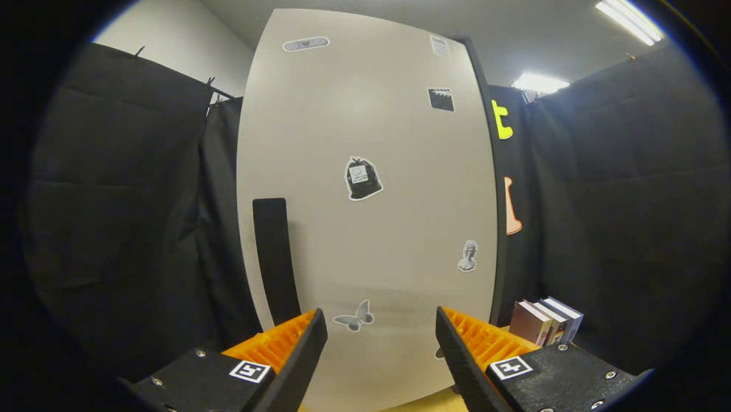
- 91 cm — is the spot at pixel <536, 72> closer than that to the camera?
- nope
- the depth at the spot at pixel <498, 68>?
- ~213.4 cm
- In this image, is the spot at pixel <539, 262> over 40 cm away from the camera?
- yep
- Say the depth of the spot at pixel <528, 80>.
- ~212.5 cm
